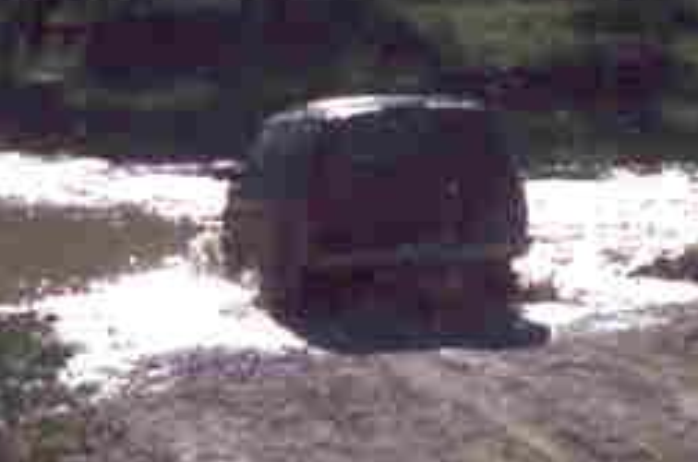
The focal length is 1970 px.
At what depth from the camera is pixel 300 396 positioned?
423 inches

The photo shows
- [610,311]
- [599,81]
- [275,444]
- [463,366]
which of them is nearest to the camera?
[275,444]

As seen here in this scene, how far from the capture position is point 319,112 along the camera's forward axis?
47.2 feet

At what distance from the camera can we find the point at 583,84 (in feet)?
111

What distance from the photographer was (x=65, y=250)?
1839cm

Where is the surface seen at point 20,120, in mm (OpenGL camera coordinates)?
(-5781, 1945, -34343)

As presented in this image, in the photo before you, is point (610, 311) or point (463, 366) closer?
point (463, 366)

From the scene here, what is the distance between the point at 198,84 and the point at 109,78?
2869 mm

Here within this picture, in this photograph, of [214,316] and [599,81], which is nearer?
[214,316]

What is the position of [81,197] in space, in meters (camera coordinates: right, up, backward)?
(-3.16, 0.39, -23.16)

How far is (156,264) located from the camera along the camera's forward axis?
17.3m

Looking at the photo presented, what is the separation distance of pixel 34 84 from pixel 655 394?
28.4 metres

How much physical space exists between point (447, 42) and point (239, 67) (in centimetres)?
407

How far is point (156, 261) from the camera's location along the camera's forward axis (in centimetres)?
1749

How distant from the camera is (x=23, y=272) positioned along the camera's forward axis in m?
17.1

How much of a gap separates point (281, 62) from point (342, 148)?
78.3 ft

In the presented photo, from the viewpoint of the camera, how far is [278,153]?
14.9 metres

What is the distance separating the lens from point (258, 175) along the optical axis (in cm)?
1533

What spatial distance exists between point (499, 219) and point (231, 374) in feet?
10.9

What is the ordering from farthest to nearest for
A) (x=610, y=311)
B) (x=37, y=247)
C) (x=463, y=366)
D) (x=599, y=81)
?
(x=599, y=81) → (x=37, y=247) → (x=610, y=311) → (x=463, y=366)

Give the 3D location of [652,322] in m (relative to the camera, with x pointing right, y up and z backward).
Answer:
(2.02, -0.61, -13.36)

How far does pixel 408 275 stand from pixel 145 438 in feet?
15.8

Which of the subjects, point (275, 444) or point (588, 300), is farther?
point (588, 300)
